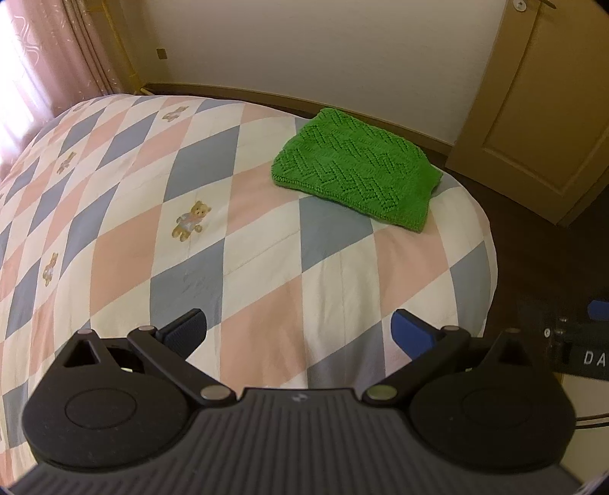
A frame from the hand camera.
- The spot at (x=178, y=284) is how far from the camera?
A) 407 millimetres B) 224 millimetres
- A) 407 millimetres
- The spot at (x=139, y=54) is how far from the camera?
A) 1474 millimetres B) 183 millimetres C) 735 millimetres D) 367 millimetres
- A) 1474 millimetres
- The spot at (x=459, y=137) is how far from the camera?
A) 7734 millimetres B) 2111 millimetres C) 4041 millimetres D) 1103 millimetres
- D) 1103 millimetres
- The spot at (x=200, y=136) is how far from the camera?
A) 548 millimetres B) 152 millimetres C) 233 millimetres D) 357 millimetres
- A) 548 millimetres
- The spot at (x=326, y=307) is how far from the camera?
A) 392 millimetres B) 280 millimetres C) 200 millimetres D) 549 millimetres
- A) 392 millimetres
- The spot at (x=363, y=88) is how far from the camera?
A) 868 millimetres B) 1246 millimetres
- B) 1246 millimetres
